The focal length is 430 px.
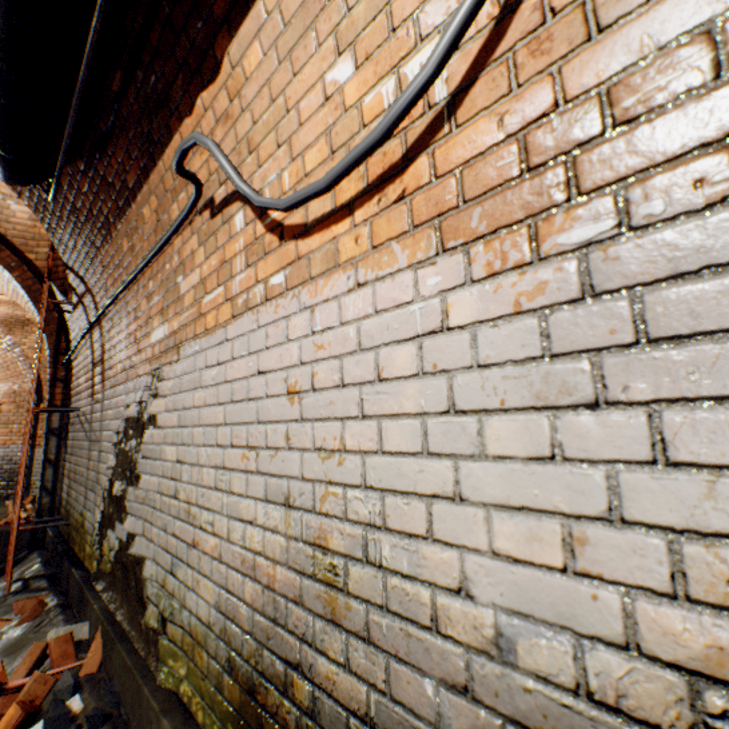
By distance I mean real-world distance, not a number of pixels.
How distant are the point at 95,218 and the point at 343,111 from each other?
3.30 meters

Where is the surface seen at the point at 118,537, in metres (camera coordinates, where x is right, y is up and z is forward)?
(-1.77, -1.23, 3.13)

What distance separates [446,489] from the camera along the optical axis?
95 cm

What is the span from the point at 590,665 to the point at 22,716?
300 cm

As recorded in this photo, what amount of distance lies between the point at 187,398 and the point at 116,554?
170 centimetres

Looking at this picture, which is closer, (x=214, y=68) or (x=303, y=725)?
(x=303, y=725)

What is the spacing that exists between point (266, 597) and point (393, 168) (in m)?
1.43

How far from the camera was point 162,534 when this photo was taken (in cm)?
241

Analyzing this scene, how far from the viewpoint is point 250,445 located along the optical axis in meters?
1.68

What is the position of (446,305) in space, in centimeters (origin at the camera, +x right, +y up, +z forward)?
(19, 14, 97)

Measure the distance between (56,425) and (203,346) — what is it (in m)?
5.27

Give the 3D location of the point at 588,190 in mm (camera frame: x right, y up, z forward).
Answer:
(396, 310, 744)

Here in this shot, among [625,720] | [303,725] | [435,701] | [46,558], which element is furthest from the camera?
[46,558]

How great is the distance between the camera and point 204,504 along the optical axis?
1.98 metres

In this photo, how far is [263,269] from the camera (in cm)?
168

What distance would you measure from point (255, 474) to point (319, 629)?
58 centimetres

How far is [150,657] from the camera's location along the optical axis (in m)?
2.32

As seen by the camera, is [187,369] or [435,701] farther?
[187,369]

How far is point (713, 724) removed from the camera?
588mm

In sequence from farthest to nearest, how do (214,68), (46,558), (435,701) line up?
(46,558) → (214,68) → (435,701)

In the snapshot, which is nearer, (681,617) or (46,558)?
(681,617)

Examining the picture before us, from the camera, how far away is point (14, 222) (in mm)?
5588

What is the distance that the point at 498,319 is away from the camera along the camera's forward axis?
2.85ft
